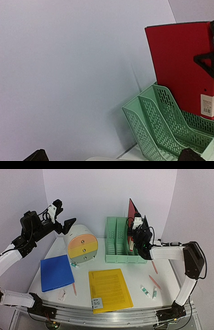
Measure the straight-line distance from the surface at column 84, row 72 to the red folder at pixel column 182, row 66.
Answer:
about 13.9 inches
closest to cam between the red folder at pixel column 182, row 66 and the surface at column 63, row 4?
Answer:
the red folder at pixel column 182, row 66
Estimate how far from the lens the surface at column 38, row 116 is.
Answer:
about 20.2 inches
Compared with the surface at column 113, row 69, is the surface at column 32, row 150 farther from the camera? (Y/N)
Answer:
N
